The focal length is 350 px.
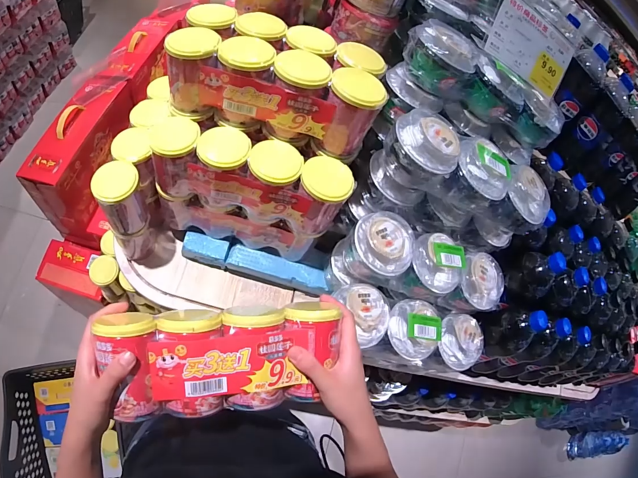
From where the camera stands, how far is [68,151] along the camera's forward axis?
585 mm

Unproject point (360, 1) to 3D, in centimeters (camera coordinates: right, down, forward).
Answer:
(7.3, -30.7, 38.3)

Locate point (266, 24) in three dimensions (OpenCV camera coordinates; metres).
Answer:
(-0.051, -0.273, 0.385)

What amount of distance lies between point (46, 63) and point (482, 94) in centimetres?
222.7

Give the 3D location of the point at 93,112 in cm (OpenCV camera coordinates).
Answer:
(-49.0, -30.4, 64.3)

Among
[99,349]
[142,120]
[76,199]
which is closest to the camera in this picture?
[99,349]

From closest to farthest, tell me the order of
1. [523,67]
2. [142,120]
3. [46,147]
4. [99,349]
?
[99,349], [523,67], [142,120], [46,147]

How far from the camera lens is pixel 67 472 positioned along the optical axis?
0.750ft

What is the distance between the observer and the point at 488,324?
0.53m

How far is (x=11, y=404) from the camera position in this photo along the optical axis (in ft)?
2.06

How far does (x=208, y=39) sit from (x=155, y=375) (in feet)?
1.22

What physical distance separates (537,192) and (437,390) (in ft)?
1.83

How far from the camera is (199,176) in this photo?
424mm

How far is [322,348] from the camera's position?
0.36 metres

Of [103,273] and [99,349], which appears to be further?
[103,273]

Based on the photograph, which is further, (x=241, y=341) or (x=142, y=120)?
(x=142, y=120)

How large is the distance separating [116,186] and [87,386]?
256mm

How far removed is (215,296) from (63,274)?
1.504 feet

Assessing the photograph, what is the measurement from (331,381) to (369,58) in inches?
14.93

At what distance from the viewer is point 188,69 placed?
1.204 feet

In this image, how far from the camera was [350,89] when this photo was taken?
14.55 inches

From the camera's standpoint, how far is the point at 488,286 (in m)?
0.49

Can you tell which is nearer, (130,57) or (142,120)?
(142,120)
